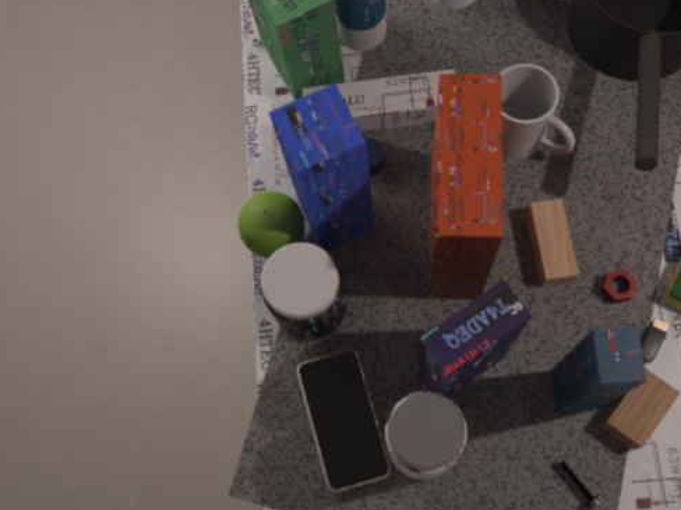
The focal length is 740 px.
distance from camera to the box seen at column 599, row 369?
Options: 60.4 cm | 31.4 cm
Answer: 60.4 cm
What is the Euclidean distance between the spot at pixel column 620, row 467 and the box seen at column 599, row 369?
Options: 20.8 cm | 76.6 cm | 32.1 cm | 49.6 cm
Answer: 20.8 cm
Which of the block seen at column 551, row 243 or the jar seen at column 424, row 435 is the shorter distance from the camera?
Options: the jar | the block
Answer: the jar
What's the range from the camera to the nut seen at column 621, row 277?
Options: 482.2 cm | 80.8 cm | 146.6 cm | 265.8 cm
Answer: 80.8 cm
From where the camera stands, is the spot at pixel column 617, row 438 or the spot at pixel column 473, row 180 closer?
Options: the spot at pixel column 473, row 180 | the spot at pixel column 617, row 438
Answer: the spot at pixel column 473, row 180
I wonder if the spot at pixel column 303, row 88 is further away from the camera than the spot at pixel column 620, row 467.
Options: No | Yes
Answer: Yes
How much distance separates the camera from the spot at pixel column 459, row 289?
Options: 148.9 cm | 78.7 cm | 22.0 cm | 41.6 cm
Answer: 78.7 cm
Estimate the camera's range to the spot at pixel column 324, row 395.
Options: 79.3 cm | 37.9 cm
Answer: 79.3 cm
